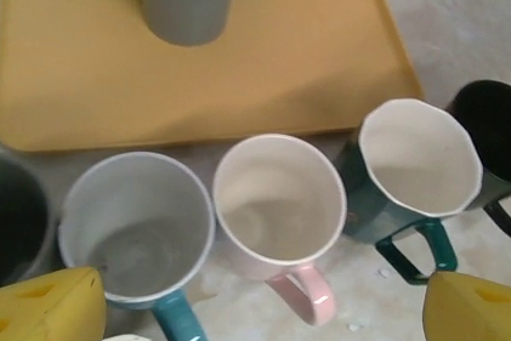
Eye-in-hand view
**To slide the pink mug at pixel (278, 193) toward the dark green mug at pixel (410, 170), which way do I push it, right or left, from the camera's view?**
right

**Annotating this image, I draw a line starting at the gripper and ending at the dark green mug at pixel (410, 170). Does it head right or left?**
right

